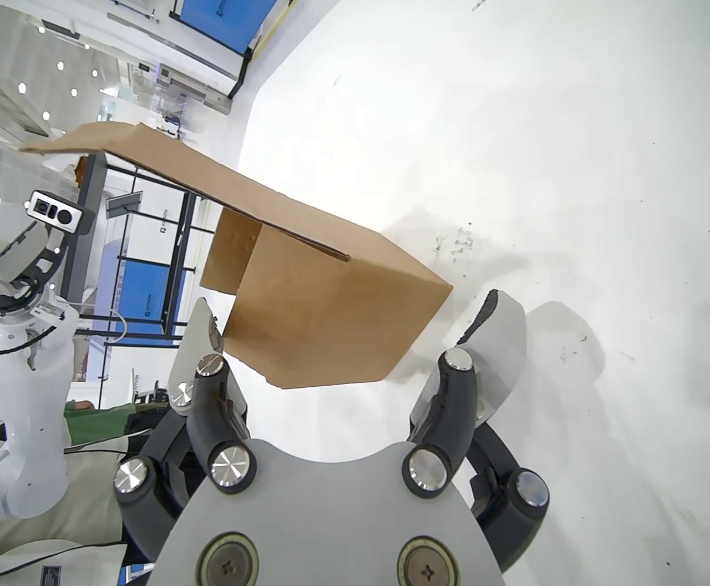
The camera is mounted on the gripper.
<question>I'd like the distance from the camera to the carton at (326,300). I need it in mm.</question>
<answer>121</answer>
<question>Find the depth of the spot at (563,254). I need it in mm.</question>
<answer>111</answer>
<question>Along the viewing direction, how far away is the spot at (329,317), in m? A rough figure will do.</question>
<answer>0.13</answer>
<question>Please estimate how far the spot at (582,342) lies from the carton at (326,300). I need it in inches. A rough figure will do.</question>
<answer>4</answer>
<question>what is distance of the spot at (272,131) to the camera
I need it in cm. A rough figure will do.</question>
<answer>46</answer>
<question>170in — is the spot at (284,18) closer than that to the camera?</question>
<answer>Yes</answer>
